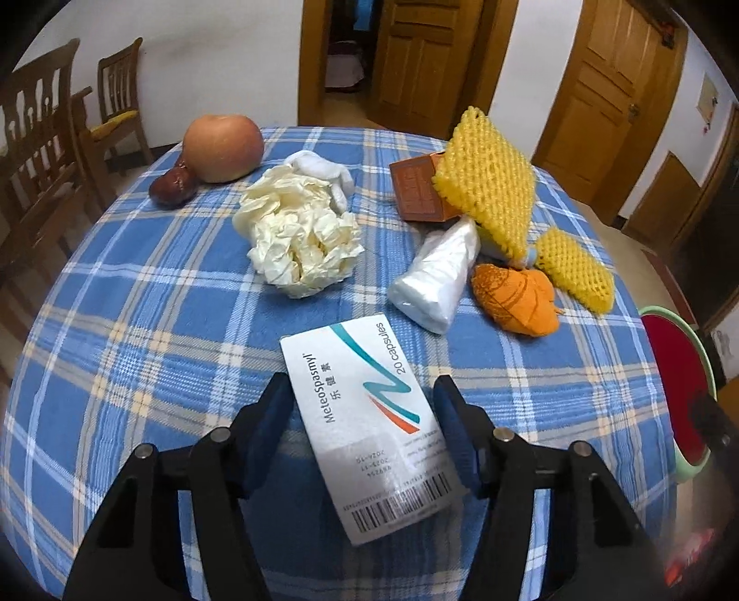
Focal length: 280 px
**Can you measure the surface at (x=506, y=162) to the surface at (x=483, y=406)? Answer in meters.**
0.152 m

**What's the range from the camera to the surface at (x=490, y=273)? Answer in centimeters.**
15.5 cm

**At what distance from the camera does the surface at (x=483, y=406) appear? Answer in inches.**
5.0 in

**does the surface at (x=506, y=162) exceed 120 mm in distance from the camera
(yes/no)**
yes

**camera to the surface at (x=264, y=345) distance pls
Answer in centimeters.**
13.5 cm

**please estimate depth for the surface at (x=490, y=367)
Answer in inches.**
5.5 in

